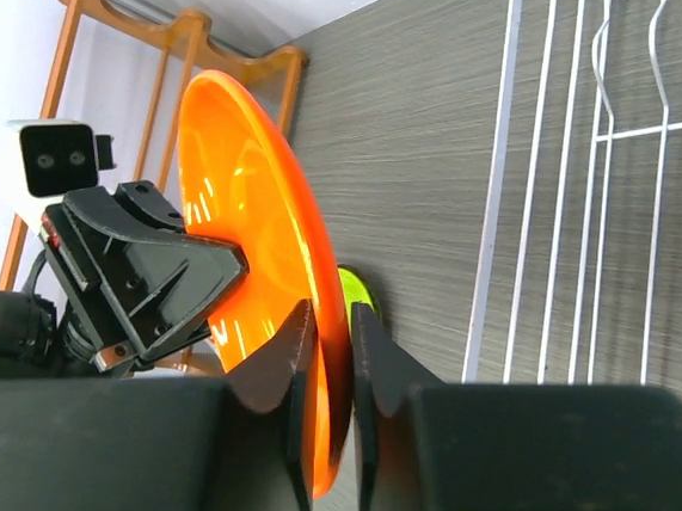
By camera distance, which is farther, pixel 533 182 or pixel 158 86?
pixel 158 86

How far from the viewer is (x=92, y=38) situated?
670mm

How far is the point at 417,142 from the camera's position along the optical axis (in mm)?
476

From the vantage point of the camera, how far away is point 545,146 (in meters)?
0.364

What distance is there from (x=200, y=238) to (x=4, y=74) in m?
0.614

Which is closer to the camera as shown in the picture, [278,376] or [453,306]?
[278,376]

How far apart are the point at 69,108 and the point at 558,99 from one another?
2.099ft

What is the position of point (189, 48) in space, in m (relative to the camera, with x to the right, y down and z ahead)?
(-0.203, -0.278, 0.625)

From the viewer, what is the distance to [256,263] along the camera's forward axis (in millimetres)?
202

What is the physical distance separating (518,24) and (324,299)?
0.386 metres

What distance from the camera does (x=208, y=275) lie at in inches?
8.58

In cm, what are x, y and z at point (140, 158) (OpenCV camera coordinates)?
(-30.2, -14.7, 70.5)

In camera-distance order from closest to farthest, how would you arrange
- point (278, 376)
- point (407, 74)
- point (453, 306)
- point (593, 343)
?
point (278, 376)
point (593, 343)
point (453, 306)
point (407, 74)

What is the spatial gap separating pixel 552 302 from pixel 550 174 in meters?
0.098

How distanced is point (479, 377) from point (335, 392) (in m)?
0.293

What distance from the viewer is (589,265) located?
0.321m

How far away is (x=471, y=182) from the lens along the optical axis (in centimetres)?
41.3

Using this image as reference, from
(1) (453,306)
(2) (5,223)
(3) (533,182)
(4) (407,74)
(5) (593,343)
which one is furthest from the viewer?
(2) (5,223)

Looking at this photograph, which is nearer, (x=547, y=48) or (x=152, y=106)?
(x=547, y=48)

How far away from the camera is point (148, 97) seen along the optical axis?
72.5 cm

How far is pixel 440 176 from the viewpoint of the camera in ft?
1.452

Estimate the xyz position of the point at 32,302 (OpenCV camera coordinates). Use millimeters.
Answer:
(-190, 29, 287)
